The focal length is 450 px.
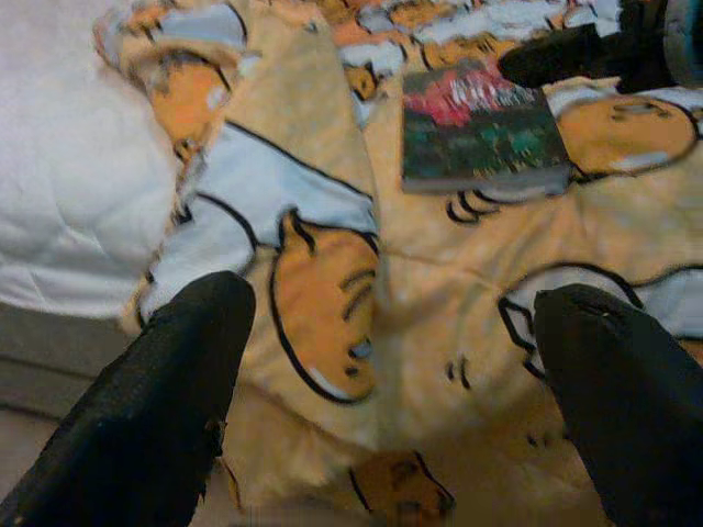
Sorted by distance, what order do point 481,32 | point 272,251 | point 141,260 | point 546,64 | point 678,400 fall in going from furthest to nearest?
point 481,32, point 141,260, point 272,251, point 546,64, point 678,400

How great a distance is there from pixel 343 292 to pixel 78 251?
13.02 inches

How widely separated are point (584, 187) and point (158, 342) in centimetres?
38.7

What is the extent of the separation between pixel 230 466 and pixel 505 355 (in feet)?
0.942

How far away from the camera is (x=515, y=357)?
1.161 feet

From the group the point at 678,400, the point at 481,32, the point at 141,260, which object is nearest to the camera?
the point at 678,400

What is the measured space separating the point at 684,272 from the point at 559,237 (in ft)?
0.294

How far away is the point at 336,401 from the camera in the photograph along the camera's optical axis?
339 mm

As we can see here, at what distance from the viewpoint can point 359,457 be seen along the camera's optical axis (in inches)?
14.19

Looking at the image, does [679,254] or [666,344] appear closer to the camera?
[666,344]

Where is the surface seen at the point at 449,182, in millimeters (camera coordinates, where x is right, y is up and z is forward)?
(81, 72, 394)

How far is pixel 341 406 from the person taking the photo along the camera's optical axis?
1.114 ft

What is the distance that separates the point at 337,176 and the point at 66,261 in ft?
1.099

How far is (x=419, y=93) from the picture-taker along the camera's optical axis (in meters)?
0.495

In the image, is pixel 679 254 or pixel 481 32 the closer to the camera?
pixel 679 254

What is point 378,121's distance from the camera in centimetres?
47.9

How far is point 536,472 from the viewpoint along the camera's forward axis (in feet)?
1.467

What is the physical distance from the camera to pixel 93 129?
1.873ft

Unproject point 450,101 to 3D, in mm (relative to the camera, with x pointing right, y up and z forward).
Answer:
(98, 173, 473)

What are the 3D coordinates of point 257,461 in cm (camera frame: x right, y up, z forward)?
(-9.3, -18.2, 41.1)

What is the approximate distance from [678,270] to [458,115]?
24.0 cm

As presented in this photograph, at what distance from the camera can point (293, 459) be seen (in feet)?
1.252

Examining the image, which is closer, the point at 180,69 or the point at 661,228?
the point at 661,228
